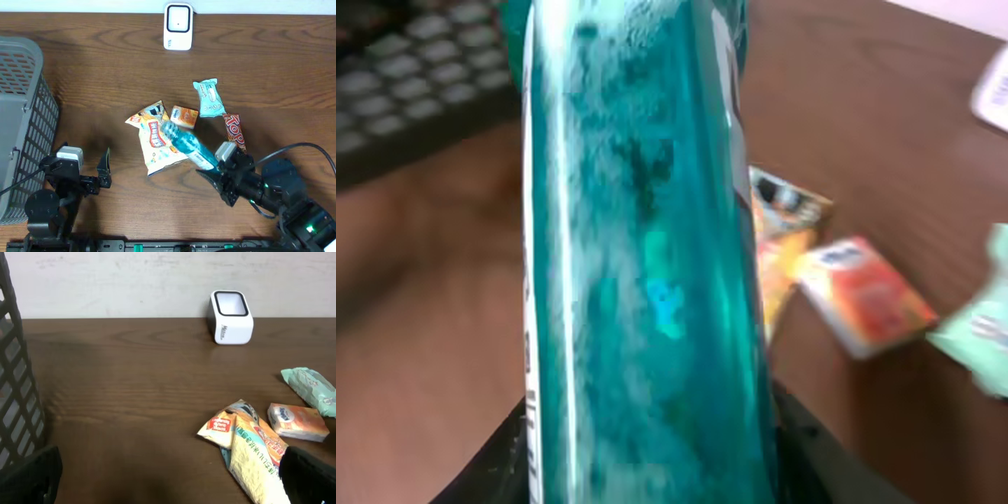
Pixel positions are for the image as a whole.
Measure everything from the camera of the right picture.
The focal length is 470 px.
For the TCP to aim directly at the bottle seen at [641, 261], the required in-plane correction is 0.0 cm to the left and 4.4 cm up.
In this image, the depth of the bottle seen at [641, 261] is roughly 6.5 cm.
